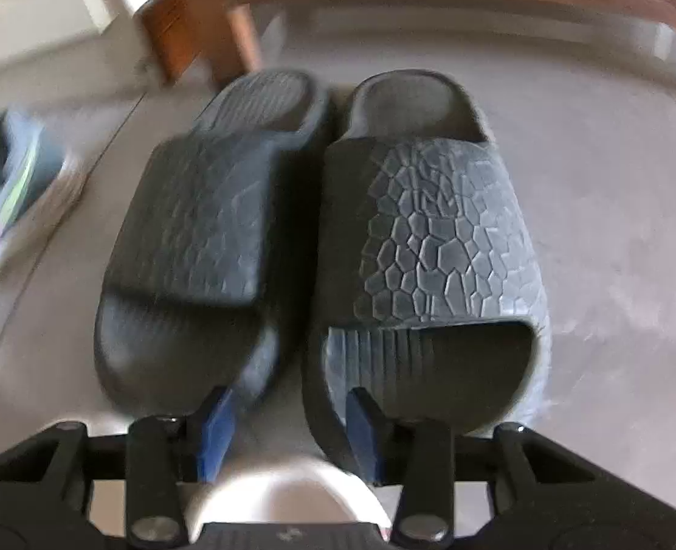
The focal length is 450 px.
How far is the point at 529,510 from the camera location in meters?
0.06

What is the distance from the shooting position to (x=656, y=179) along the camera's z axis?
0.817 feet

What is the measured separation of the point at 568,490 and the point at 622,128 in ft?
1.04

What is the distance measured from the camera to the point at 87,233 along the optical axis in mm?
275

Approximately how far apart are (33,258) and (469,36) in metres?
0.41

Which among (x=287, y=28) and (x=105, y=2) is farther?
(x=287, y=28)

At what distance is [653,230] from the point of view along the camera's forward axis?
22.9 cm

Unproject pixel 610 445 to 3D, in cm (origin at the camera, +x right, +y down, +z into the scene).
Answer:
(13.7, 8.2, 18.5)

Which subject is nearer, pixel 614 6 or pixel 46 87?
pixel 614 6

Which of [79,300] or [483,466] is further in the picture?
[79,300]

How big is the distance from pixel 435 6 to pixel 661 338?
0.39 m

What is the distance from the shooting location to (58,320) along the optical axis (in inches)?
9.19

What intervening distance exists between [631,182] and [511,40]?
7.72 inches

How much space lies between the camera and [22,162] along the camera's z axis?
0.24 m

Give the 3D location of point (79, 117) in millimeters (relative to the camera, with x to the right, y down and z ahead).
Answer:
(-256, -162, 386)

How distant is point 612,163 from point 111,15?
0.41 m

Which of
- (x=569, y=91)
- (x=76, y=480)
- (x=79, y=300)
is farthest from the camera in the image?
(x=569, y=91)

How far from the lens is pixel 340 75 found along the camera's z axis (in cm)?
34.9

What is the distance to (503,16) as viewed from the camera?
0.40m

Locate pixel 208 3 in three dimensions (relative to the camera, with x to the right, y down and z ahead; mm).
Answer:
(-90, -199, 280)

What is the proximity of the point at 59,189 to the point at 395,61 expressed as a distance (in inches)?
11.28

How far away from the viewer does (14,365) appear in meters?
0.22

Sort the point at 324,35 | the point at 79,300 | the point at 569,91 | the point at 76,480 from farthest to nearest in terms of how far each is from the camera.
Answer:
the point at 324,35 → the point at 569,91 → the point at 79,300 → the point at 76,480
